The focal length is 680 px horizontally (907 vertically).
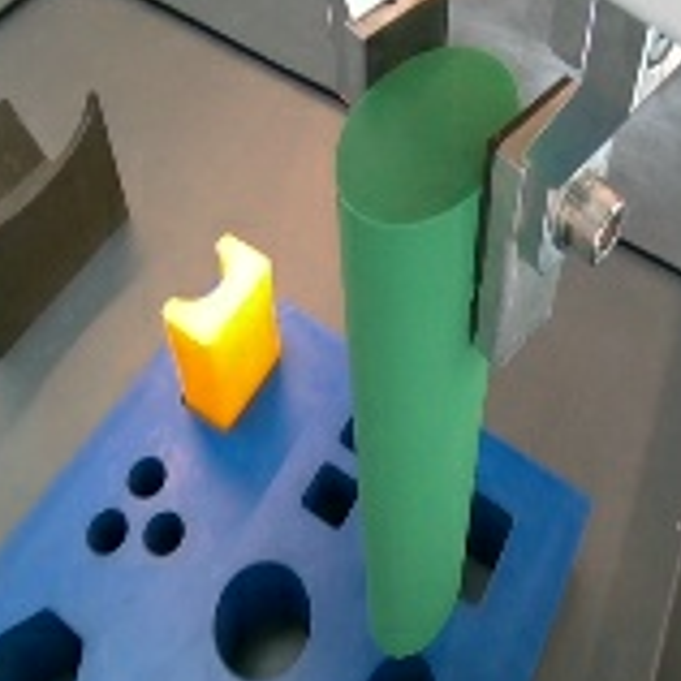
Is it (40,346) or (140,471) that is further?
(40,346)

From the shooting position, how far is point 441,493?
0.167 meters

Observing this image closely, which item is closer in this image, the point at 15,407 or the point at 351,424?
the point at 351,424

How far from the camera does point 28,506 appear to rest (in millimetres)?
391

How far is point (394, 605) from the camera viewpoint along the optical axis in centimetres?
20.8

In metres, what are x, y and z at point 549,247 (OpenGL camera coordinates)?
(0.035, 0.012, -0.110)

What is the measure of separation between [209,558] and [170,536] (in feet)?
0.108

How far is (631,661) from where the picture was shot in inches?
13.06

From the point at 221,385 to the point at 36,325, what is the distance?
189 millimetres

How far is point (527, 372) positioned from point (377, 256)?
0.331 meters

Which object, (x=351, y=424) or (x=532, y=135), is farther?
(x=351, y=424)

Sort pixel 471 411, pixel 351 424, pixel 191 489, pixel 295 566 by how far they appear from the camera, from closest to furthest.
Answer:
1. pixel 471 411
2. pixel 295 566
3. pixel 191 489
4. pixel 351 424

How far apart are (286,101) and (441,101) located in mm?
466

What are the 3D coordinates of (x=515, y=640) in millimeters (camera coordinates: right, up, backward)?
(78, -100, -290)

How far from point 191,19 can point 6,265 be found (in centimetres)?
28.4

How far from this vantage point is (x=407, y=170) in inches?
4.59

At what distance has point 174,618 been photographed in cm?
30.2

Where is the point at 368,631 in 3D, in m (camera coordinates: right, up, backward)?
(0.013, -0.097, -0.295)

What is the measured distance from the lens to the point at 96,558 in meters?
0.318

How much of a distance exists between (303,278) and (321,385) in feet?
0.393

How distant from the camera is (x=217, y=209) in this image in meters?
0.509

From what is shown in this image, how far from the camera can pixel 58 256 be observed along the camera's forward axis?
1.512 feet

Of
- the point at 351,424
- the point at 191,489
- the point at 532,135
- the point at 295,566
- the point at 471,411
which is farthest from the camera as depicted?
the point at 351,424
